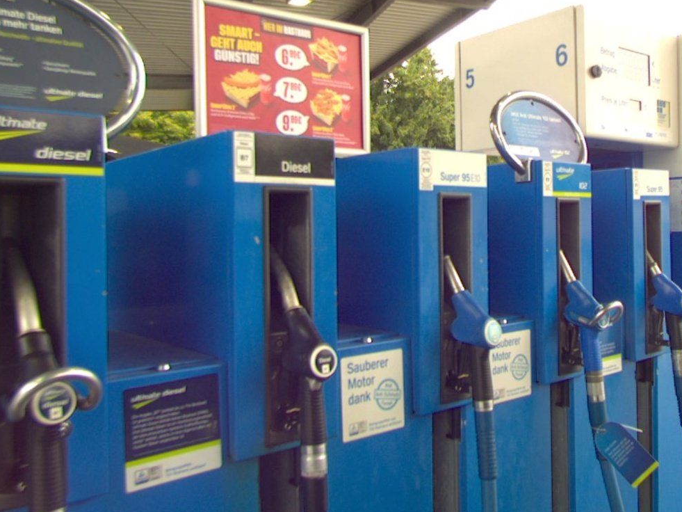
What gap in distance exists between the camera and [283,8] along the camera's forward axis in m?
1.35

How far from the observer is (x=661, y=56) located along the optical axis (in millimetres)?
1949

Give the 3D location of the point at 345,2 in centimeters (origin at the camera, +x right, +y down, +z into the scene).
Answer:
(1, -58, 164)

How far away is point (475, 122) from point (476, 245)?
51 centimetres

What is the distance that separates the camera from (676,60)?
2.07 metres

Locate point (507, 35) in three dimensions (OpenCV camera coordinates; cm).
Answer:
(50, -63, 199)

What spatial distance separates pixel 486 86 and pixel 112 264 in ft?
4.31

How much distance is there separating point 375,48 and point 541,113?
18.0 inches

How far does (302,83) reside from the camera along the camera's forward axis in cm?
164

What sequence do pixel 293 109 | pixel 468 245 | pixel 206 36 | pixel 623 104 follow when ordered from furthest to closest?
pixel 468 245
pixel 623 104
pixel 293 109
pixel 206 36

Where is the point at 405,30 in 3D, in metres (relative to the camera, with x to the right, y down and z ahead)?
(0.15, -0.50, 1.58)

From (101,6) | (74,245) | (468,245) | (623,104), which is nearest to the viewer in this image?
(101,6)

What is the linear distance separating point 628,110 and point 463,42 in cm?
72

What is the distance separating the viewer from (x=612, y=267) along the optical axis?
28811 millimetres

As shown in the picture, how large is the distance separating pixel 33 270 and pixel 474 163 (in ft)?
3.14

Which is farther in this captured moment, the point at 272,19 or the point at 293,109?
the point at 293,109

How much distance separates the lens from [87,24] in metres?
1.12

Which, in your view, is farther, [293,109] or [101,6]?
[293,109]

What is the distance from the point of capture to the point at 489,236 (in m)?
1.74

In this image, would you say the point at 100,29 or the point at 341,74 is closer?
the point at 100,29

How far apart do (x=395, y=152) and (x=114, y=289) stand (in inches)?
47.6

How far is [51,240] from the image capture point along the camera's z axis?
1.37m

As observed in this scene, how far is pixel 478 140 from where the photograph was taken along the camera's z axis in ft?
4.99
